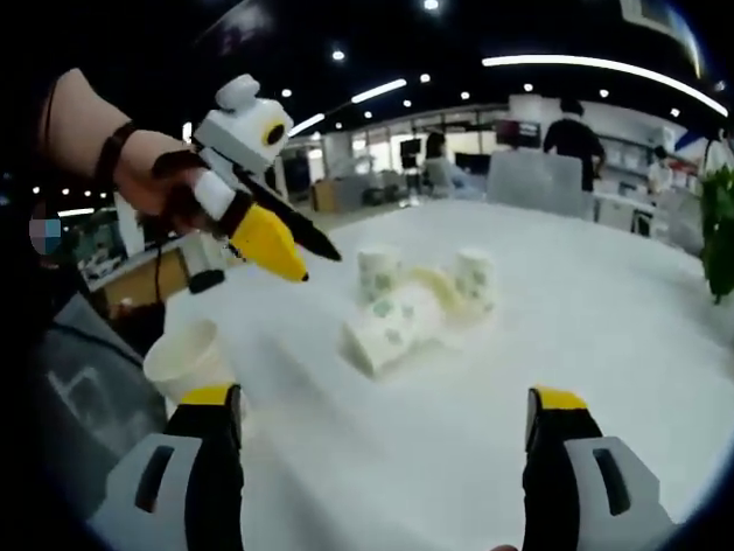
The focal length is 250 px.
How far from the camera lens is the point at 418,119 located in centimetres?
484.5

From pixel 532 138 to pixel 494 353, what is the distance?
303.8cm

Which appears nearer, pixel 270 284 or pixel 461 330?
pixel 461 330

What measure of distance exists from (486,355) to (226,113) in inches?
12.78

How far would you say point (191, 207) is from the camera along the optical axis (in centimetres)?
17.7

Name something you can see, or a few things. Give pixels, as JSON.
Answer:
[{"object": "single cup", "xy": [188, 358]}]

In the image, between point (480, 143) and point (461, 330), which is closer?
point (461, 330)

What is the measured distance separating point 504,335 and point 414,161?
4701 millimetres

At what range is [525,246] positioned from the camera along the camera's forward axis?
474 mm

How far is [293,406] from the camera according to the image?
0.635 feet

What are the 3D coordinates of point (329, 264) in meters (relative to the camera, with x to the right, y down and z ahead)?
(-0.077, -0.023, 0.506)

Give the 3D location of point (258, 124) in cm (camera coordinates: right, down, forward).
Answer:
(-9.0, -12.3, 16.1)

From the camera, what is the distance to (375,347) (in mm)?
206

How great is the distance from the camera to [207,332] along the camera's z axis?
0.158 metres

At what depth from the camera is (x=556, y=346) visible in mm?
204

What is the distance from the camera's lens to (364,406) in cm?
18.9

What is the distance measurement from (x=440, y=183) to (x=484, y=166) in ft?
8.733

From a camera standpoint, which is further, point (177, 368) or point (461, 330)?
point (461, 330)
